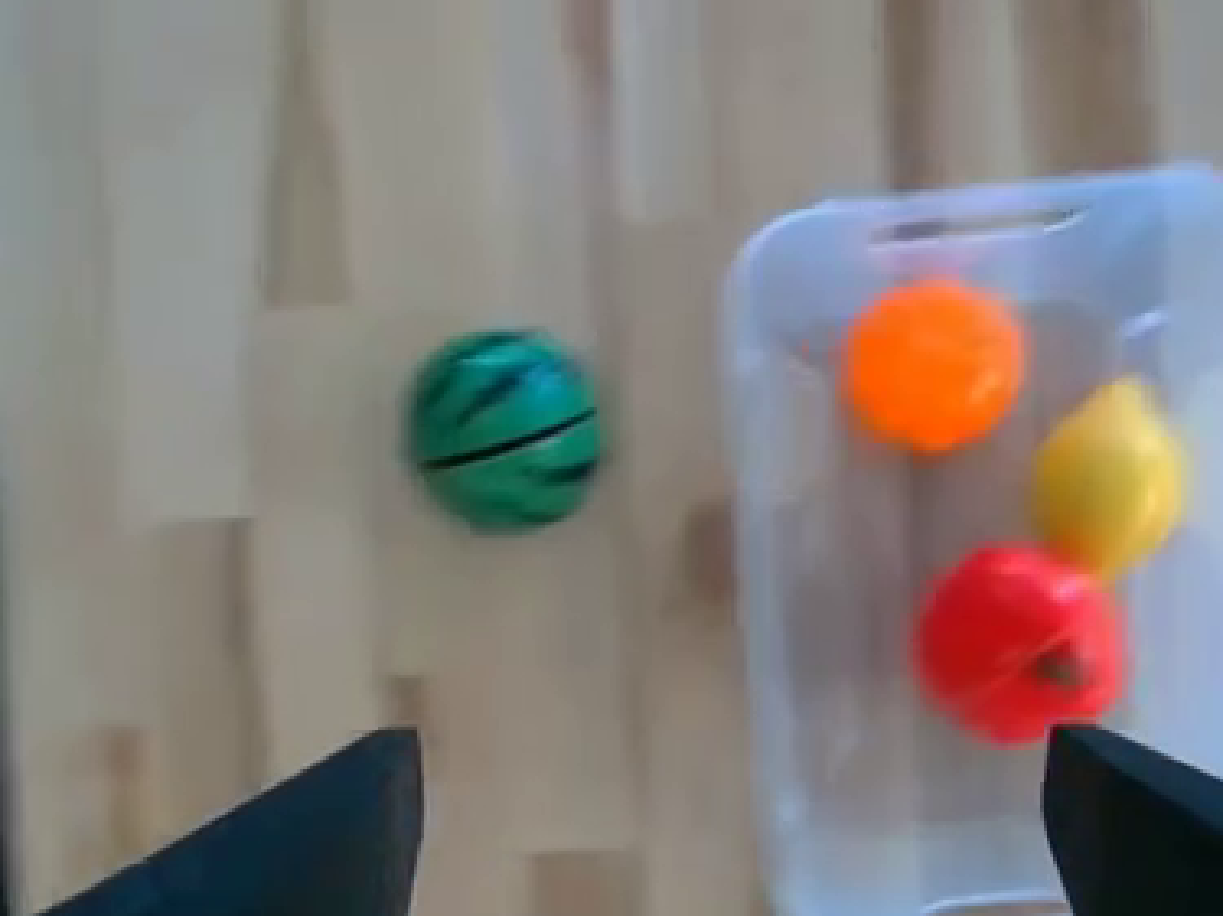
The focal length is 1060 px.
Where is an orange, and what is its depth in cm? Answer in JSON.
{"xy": [934, 353], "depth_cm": 31.1}
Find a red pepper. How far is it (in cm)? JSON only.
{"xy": [1022, 630], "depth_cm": 30.8}
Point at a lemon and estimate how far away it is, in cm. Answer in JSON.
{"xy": [1107, 467], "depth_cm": 30.6}
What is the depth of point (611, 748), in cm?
35.8
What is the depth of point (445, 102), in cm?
34.8
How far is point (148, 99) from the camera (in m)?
0.353
